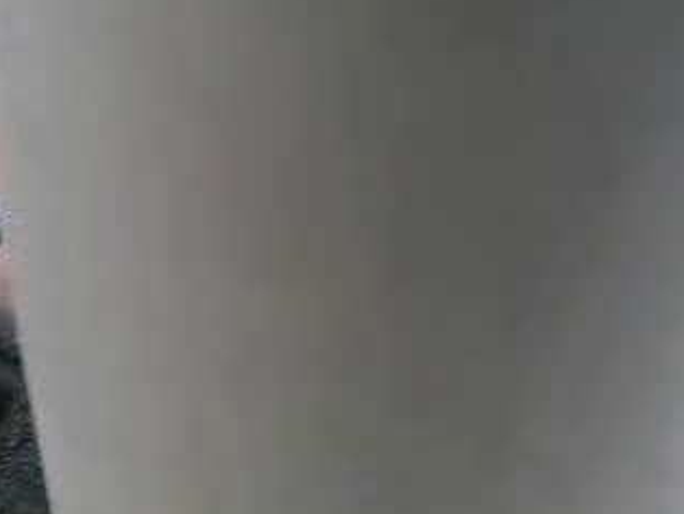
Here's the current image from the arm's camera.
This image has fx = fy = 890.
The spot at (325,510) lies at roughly 5 centimeters from the camera.
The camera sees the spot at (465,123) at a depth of 4 centimeters.
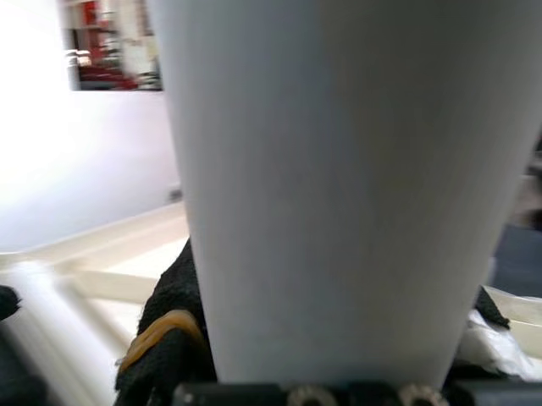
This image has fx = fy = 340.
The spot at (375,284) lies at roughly 5 centimeters from the camera.
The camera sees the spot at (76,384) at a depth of 23 centimeters.
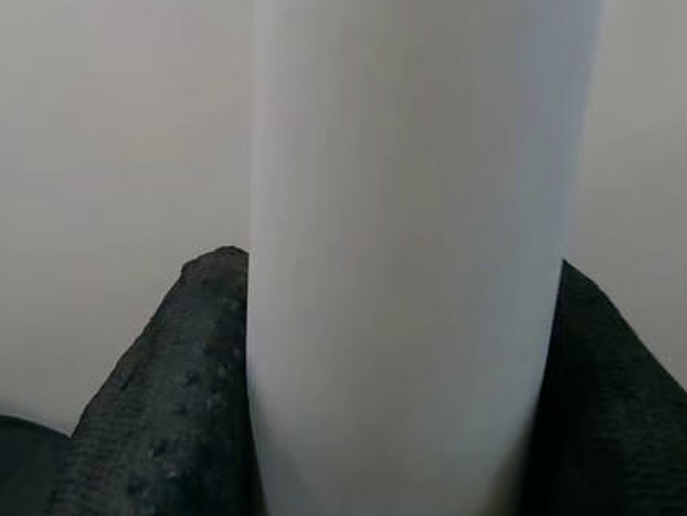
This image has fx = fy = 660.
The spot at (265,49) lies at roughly 6 centimeters from the camera.
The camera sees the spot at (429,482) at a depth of 6 centimeters.
